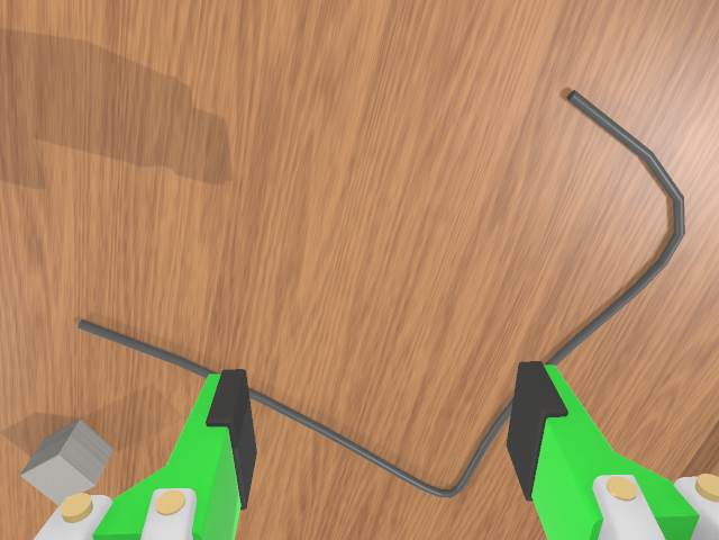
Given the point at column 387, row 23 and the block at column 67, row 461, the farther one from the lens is the block at column 67, row 461.
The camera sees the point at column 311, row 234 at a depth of 23.1 centimetres.
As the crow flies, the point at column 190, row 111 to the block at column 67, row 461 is 17.3 centimetres.
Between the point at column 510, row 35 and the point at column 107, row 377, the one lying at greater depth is the point at column 107, row 377.
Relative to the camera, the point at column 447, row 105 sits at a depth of 20.9 centimetres.
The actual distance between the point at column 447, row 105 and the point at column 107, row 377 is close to 20.1 centimetres.
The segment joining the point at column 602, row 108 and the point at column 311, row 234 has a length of 12.7 centimetres.
